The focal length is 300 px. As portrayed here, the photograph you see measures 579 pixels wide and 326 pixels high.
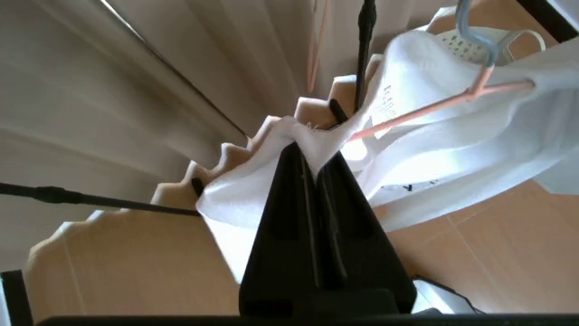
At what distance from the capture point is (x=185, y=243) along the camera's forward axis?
4.545 feet

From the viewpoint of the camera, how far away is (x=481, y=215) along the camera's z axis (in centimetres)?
118.7

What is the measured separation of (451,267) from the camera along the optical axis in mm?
1159

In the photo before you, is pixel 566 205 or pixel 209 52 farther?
pixel 566 205

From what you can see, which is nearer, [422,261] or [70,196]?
[70,196]

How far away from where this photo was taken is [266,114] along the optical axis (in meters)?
1.26

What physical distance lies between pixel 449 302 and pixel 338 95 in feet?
3.04

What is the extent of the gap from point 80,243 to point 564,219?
7.076 ft

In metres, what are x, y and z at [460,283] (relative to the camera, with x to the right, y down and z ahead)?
(0.677, 0.470, 1.139)

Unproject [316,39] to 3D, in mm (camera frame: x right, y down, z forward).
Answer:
(99, -418, 997)

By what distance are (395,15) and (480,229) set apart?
89.9cm

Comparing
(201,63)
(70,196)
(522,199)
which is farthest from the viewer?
(522,199)

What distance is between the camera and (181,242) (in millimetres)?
1391

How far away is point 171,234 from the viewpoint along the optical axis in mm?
1409

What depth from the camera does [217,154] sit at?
135.6cm

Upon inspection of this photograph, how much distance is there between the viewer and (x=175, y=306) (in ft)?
4.32

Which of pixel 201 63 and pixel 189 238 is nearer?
pixel 201 63

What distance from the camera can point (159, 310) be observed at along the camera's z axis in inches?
51.98

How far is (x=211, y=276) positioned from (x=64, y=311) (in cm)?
75.0

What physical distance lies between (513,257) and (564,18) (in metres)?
1.00

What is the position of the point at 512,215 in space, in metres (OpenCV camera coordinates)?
(0.899, 0.211, 1.165)

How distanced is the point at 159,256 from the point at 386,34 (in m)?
1.40

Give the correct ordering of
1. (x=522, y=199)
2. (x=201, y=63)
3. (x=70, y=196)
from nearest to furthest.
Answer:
(x=70, y=196) → (x=201, y=63) → (x=522, y=199)
